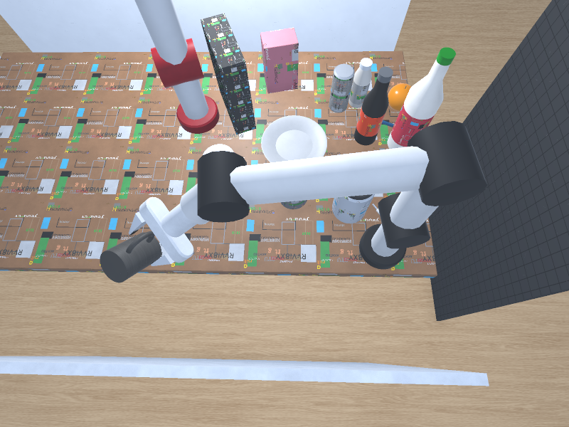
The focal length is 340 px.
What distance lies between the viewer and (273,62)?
0.902 metres

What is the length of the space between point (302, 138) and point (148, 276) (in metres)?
1.218

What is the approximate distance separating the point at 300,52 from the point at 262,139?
0.356m

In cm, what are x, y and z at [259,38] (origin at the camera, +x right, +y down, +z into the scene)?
(-8.7, -59.8, 116.0)

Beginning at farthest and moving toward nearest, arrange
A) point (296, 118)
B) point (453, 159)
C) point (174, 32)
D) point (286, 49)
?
point (296, 118) > point (286, 49) > point (174, 32) > point (453, 159)

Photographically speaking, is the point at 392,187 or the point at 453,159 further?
the point at 392,187

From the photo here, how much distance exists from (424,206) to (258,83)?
0.698 metres

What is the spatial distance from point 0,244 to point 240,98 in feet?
2.280

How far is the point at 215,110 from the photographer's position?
3.087ft

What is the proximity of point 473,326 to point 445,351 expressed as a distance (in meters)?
0.189

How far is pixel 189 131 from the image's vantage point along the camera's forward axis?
0.945 meters

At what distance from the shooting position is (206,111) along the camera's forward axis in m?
0.930

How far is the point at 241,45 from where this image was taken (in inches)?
46.67

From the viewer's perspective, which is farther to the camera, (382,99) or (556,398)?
(556,398)

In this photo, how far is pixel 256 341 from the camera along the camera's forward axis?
1.604 meters

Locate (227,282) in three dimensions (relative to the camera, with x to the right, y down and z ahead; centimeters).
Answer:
(-29.0, 35.1, 171.5)

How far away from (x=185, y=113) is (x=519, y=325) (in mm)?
1739

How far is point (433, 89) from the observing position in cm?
71.0

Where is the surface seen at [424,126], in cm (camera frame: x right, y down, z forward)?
(33.0, -20.6, 80.0)

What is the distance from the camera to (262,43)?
2.836ft

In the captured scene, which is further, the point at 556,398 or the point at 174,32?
the point at 556,398

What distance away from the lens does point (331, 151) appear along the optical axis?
922 mm

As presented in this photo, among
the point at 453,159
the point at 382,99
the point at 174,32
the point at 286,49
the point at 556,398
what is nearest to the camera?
the point at 453,159
